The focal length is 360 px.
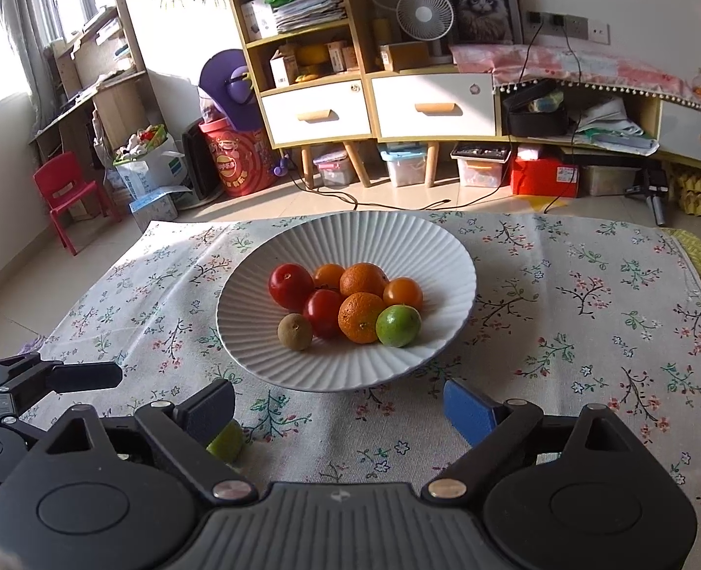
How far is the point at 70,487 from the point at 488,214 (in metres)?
0.406

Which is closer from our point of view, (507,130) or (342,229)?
(342,229)

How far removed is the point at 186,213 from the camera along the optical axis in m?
1.409

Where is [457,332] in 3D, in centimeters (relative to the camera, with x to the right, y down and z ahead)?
(6.7, 2.9, 22.1)

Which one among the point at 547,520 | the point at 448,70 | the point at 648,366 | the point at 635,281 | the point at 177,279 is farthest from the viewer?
the point at 448,70

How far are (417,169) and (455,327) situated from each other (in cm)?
102.4

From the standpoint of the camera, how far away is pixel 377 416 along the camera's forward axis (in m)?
0.228

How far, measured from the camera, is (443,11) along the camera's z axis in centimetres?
83.4

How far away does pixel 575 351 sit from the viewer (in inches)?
8.83

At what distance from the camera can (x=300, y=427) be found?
23.3cm

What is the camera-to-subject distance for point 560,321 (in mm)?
249

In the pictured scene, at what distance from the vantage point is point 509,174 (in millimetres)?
1069

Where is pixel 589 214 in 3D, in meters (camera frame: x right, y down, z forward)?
(0.707, -0.215, 0.899)

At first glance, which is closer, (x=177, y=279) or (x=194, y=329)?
(x=194, y=329)

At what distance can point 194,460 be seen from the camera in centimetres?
6.1

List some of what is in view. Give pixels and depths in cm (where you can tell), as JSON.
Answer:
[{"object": "white ribbed plate", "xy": [352, 377], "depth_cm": 21.6}, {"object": "green lime", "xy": [397, 325], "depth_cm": 22.5}, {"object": "green fruit", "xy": [227, 442]}, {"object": "brown kiwi", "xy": [294, 331], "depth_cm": 25.1}]

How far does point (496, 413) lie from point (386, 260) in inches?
9.57

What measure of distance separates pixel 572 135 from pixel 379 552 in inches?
44.30
